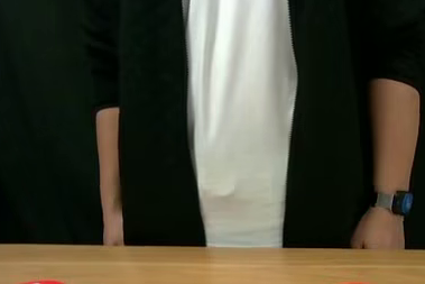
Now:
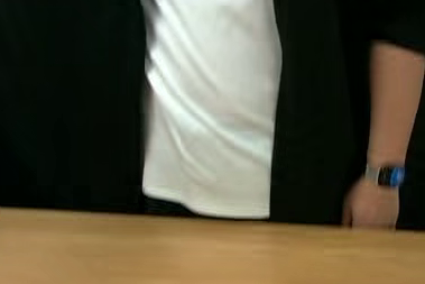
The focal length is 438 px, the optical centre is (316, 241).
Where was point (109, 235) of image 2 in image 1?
[93, 261]
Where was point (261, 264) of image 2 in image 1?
[259, 279]
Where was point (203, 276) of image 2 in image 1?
out of view
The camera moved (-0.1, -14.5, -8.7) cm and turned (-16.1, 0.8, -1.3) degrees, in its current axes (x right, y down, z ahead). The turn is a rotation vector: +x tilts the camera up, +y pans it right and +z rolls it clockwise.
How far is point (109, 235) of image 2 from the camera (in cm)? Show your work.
Same point in image 1: (93, 261)
Lens distortion: small
Corrected for the turn = (93, 261) rotated by (16.1, -0.8, 1.3) degrees = (80, 130)
Disparity in y = 130 - 235 = -105 px
Pixels from centre = 130 - 241 = -111 px
Depth = (focal length × move down - pixels from centre × move ahead) / disparity = (438 × (-14.5) - (-111) × (-8.7)) / (-105) = (-6351 - 965.7) / (-105) = -7316.7 / (-105) = 69.7 cm
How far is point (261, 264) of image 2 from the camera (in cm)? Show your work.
Same point in image 1: (259, 279)
Lens distortion: small
Corrected for the turn = (259, 279) rotated by (16.1, -0.8, 1.3) degrees = (252, 153)
Disparity in y = 153 - 264 = -111 px
Pixels from centre = 153 - 241 = -88 px
Depth = (focal length × move down - pixels from centre × move ahead) / disparity = (438 × (-14.5) - (-88) × (-8.7)) / (-111) = (-6351 - 765.6) / (-111) = -7116.6 / (-111) = 64.1 cm
